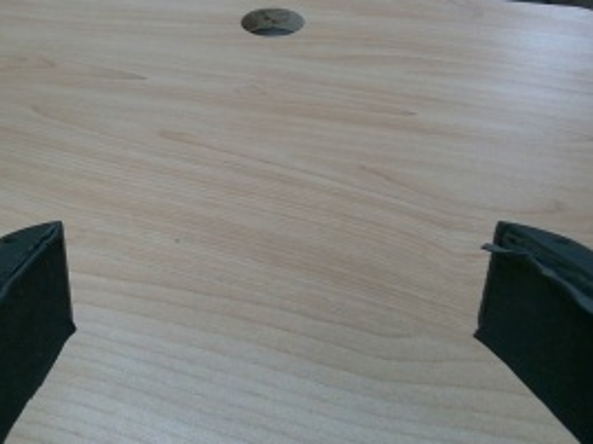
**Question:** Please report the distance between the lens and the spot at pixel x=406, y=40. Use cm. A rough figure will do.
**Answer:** approx. 36 centimetres

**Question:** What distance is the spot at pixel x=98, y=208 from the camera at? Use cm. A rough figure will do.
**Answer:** approx. 23 centimetres

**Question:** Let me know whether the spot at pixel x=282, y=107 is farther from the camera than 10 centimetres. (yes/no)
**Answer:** yes

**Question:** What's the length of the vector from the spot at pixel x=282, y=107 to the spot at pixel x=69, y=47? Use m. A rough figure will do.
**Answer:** approx. 0.18 metres

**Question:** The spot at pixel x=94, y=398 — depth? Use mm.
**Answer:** approx. 169 millimetres

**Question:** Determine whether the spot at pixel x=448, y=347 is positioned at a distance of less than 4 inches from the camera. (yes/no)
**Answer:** no

